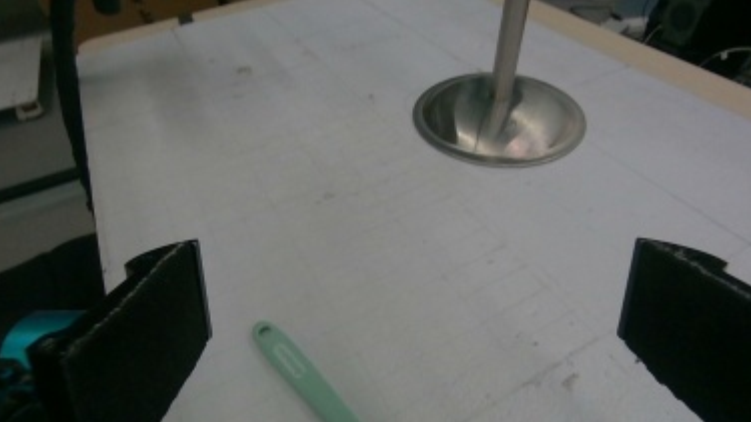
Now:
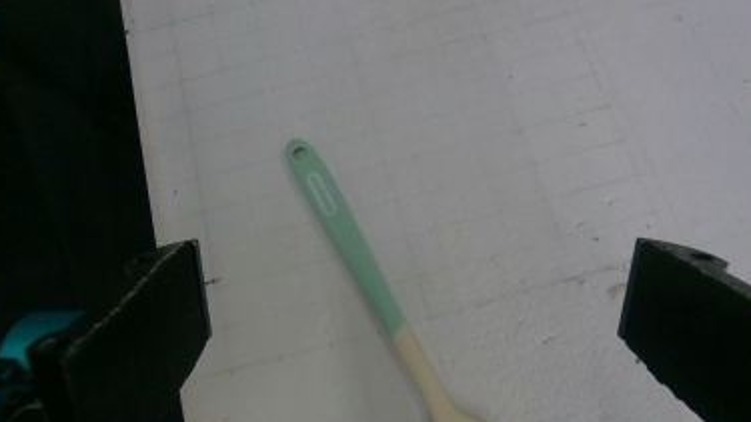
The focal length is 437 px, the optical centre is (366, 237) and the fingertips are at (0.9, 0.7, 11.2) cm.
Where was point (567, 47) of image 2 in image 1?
[459, 214]
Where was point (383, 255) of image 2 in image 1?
[356, 404]
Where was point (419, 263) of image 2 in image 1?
[391, 403]
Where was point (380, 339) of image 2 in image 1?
out of view
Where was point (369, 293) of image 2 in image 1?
out of view
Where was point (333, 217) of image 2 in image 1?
[303, 378]
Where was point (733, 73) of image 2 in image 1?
[579, 207]
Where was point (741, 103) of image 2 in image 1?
[594, 223]
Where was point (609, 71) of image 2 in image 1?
[495, 222]
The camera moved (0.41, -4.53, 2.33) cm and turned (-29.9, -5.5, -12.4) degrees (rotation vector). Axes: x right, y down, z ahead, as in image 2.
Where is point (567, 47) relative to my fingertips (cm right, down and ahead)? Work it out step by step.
Same point in image 1: (459, 214)
Lens distortion: small
Corrected for the turn = (459, 214) rotated by (29.9, 5.5, 12.4) degrees = (557, -16)
Parallax in y = -16 - 47 = -63 px
Pixels from centre = -16 - 237 = -253 px
Depth = (focal length * move down - pixels from centre * move ahead) / parallax = (437 * (-4.53) - (-253) * 2.33) / (-63) = (-1979.61 - (-589.49)) / (-63) = -1390.12 / (-63) = 22.1 cm
Right of the camera ~ 10.3 cm
Down from the camera ~ -9.7 cm
Offset = (right, down, depth) - fingertips = (10.3, -9.7, 22.1) - (0.9, 0.7, 11.2) = (9.4, -10.4, 10.9) cm
Would the fingertips close on that exact spot? no
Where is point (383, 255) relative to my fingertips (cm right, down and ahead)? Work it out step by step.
Same point in image 1: (356, 404)
Lens distortion: small
Corrected for the turn = (356, 404) rotated by (29.9, 5.5, 12.4) degrees = (389, 168)
Parallax in y = 168 - 255 = -87 px
Pixels from centre = 168 - 237 = -69 px
Depth = (focal length * move down - pixels from centre * move ahead) / parallax = (437 * (-4.53) - (-69) * 2.33) / (-87) = (-1979.61 - (-160.77)) / (-87) = -1818.84 / (-87) = 20.9 cm
Right of the camera = (x - centre x) * depth / focal length = (383 - 366) * 20.9 / 437 = 0.8 cm
Down from the camera = (y - centre y) * depth / focal length = (255 - 237) * 20.9 / 437 = 0.9 cm
Offset = (right, down, depth) - fingertips = (0.8, 0.9, 20.9) - (0.9, 0.7, 11.2) = (-0.1, 0.2, 9.7) cm
Would the fingertips close on that exact spot? no
